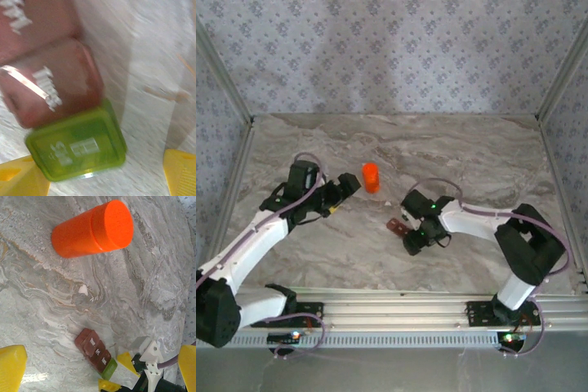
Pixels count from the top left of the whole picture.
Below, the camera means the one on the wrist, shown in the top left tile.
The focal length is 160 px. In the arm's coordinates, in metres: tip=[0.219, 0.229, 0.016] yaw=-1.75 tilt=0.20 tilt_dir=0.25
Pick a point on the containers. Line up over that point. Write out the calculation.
Containers: at (57, 102)
Spot straight below the gripper: (108, 154)
Offset right in the image ~ -0.018 m
Offset up in the image ~ 0.042 m
Image right, in the arm's axes = (cos(yaw), sin(yaw)) = (cos(-1.75), sin(-1.75)) = (-0.178, -0.984)
Image up, in the arm's axes = (-sin(yaw), cos(yaw)) = (0.984, -0.178)
Move = offset right * image right + offset up * image up = -0.018 * (-0.178, -0.984) + 0.042 * (0.984, -0.178) = (0.045, 0.010) m
Goal = tip + move = (0.219, 0.229) + (0.045, 0.010) = (0.264, 0.239) m
Distance to move = sqrt(0.045**2 + 0.010**2) = 0.046 m
Already lined up (within 0.02 m)? 0.046 >= 0.02, so no
